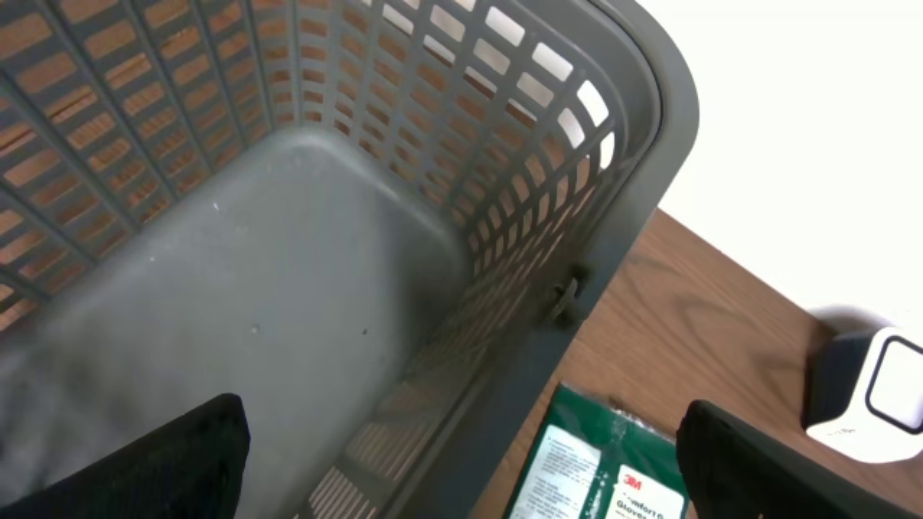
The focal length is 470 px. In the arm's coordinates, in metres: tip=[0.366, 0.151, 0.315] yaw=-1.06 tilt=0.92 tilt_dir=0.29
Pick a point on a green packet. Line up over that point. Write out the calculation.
Green packet: at (600, 470)
Going straight down, the gripper lands at: (354, 459)
Offset right in the image: about 0.209 m
Offset up in the image: about -0.006 m
Image right, in the arm's axes = (cos(yaw), sin(yaw)) = (cos(-1.06), sin(-1.06)) = (0.489, -0.872)
Image up, in the arm's axes = (-sin(yaw), cos(yaw)) = (0.872, 0.489)
Move = offset right * image right + offset up * image up = 0.209 * (0.489, -0.872) + (-0.006) * (0.872, 0.489) = (0.097, -0.185) m
Target = tip + move = (0.366, 0.151) + (0.097, -0.185) = (0.463, -0.034) m
Distance to move = sqrt(0.097^2 + (-0.185)^2) = 0.209 m
Lined up already (within 0.02 m)? 0.209 >= 0.02, so no
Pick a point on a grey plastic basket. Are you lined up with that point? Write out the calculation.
Grey plastic basket: at (440, 142)
Going straight down, the gripper lands at: (354, 459)
Offset right in the image: about 0.037 m
Offset up in the image: about 0.236 m
Image right, in the arm's axes = (cos(yaw), sin(yaw)) = (cos(-1.06), sin(-1.06)) = (0.489, -0.872)
Image up, in the arm's axes = (-sin(yaw), cos(yaw)) = (0.872, 0.489)
Move = offset right * image right + offset up * image up = 0.037 * (0.489, -0.872) + 0.236 * (0.872, 0.489) = (0.224, 0.083) m
Target = tip + move = (0.366, 0.151) + (0.224, 0.083) = (0.590, 0.234) m
Distance to move = sqrt(0.224^2 + 0.083^2) = 0.239 m
Lined up (within 0.02 m)? 0.239 >= 0.02, so no
